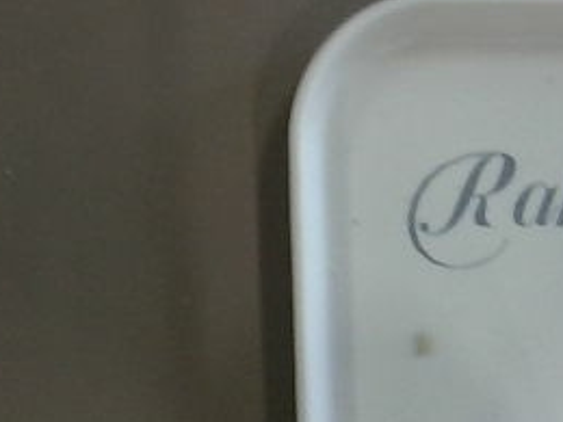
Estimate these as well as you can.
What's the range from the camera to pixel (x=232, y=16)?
The range from the camera to pixel (x=232, y=16) is 24.6 cm.
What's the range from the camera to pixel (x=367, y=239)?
The range from the camera to pixel (x=367, y=239) is 24.5 cm.
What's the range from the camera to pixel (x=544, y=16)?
The range from the camera to pixel (x=544, y=16) is 25.0 cm.
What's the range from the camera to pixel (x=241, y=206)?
The range from the camera to pixel (x=241, y=206) is 24.5 cm.
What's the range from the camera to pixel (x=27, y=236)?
The range from the camera to pixel (x=27, y=236) is 23.9 cm.
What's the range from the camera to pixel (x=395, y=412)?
The range from the camera to pixel (x=395, y=412) is 24.5 cm.
